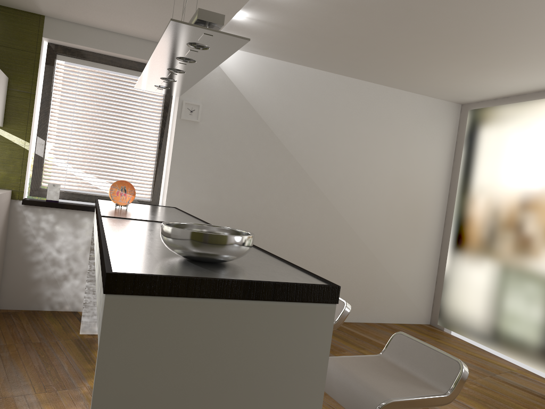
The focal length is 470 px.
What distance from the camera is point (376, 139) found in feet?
17.8

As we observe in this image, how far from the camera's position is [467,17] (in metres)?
3.26

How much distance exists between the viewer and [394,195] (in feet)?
18.2

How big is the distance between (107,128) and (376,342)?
11.3 ft

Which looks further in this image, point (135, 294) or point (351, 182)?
point (351, 182)

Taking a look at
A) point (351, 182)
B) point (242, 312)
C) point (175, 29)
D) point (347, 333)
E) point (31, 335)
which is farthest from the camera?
point (351, 182)

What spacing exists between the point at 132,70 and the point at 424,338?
4192mm

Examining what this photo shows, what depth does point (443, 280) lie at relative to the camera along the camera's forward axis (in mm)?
5759

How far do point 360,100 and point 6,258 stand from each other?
3.91 metres

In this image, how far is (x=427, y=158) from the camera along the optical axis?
18.7 feet

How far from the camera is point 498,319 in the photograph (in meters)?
4.92

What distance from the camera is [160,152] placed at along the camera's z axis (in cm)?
483

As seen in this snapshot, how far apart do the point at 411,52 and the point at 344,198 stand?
179 cm

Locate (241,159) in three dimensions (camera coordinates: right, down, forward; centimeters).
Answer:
(-32, -46, 486)

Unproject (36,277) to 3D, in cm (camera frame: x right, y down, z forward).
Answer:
(-217, 68, 436)

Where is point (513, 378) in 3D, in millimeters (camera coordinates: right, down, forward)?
(2178, 1571, 4268)

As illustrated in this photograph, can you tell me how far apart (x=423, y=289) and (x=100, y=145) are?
13.4 feet

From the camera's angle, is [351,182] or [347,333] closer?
[347,333]

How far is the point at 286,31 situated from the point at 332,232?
227 cm

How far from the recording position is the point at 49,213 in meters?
4.36

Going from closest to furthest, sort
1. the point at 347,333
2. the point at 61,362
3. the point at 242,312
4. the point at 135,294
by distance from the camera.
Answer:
the point at 135,294
the point at 242,312
the point at 61,362
the point at 347,333

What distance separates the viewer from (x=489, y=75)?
14.7ft

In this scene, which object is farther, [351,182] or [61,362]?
[351,182]
